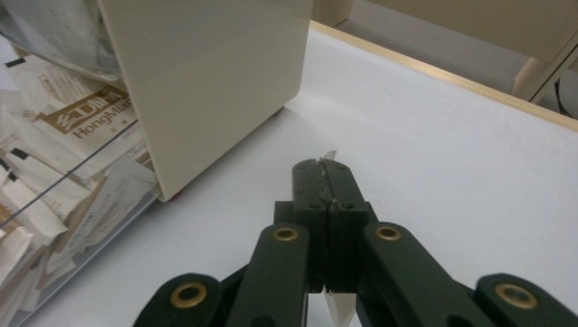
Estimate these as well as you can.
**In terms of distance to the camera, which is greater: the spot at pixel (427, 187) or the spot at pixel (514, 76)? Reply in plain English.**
Measured from the camera, the farther of the spot at pixel (427, 187) and the spot at pixel (514, 76) is the spot at pixel (514, 76).

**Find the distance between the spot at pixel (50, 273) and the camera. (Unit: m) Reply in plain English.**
Looking through the camera, the spot at pixel (50, 273) is about 0.147 meters away.

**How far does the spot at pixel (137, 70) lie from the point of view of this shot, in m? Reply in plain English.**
Seen from the camera, the spot at pixel (137, 70) lies at a depth of 0.126 meters.

